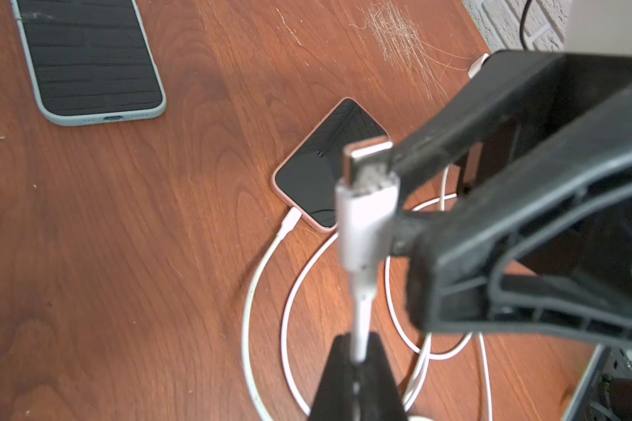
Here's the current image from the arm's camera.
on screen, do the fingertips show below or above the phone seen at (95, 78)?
Below

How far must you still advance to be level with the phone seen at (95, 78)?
16.2 cm

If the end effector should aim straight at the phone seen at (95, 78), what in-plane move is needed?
Left by 19.6 cm / up by 4.9 cm

